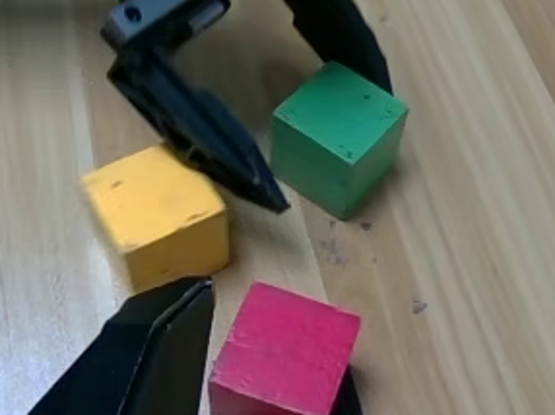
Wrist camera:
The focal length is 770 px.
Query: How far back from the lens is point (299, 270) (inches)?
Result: 12.0in
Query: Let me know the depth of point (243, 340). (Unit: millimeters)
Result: 249mm
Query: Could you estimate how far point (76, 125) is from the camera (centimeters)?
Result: 34.3cm
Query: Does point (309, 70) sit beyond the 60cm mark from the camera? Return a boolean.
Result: False
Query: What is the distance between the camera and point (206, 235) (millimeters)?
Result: 285mm
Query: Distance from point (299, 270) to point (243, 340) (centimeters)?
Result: 6.2cm
